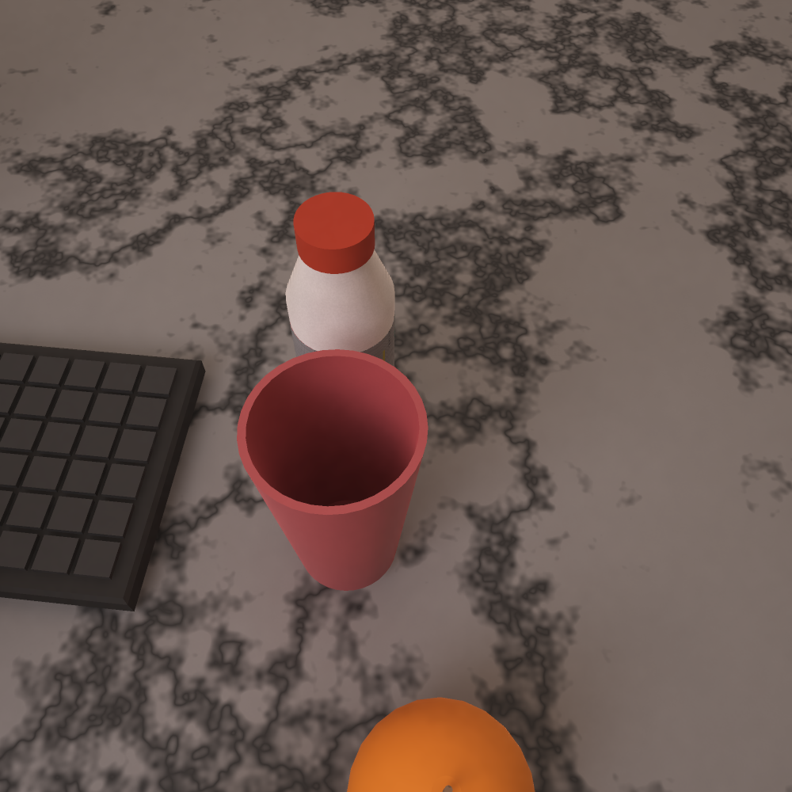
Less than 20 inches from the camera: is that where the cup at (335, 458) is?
yep

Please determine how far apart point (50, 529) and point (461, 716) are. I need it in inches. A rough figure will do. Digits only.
8

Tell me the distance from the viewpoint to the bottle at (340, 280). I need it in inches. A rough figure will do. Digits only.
11

